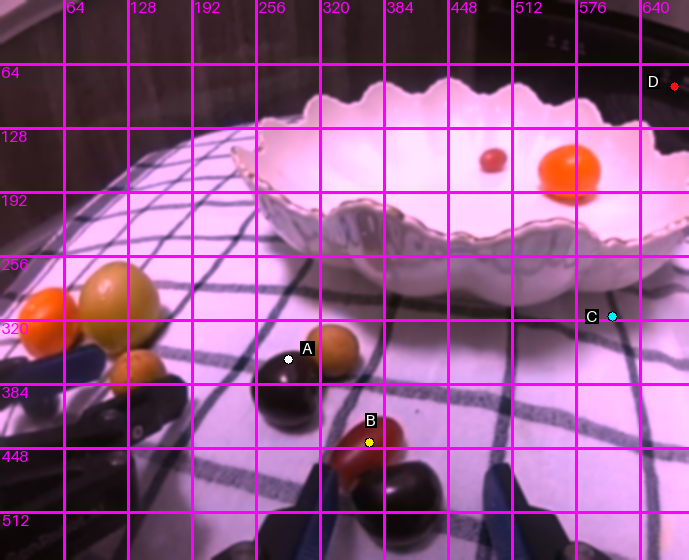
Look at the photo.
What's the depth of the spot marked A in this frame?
15 centimeters
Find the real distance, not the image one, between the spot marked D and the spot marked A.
50 centimeters
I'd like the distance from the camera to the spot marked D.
33 centimeters
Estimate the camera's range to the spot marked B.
13 centimeters
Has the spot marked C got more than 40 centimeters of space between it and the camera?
no
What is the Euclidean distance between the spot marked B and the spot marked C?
14 centimeters
